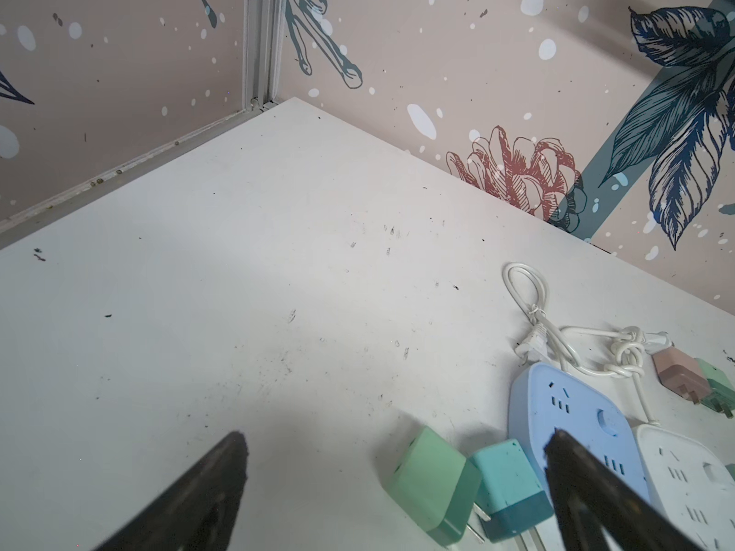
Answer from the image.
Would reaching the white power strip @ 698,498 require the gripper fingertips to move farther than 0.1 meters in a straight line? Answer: yes
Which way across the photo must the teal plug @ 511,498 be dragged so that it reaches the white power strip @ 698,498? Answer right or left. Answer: right
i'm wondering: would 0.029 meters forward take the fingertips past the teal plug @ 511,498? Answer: no
